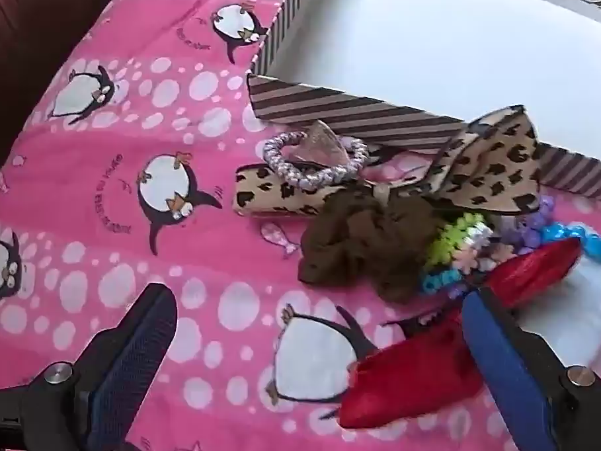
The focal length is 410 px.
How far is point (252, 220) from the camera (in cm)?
20.6
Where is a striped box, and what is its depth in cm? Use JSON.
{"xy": [293, 104], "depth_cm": 21.6}
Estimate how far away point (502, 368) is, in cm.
8.5
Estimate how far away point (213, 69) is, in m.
0.257
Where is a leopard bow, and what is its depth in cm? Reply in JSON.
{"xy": [484, 170], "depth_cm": 17.5}
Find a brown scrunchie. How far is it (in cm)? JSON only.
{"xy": [356, 238], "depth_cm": 17.0}
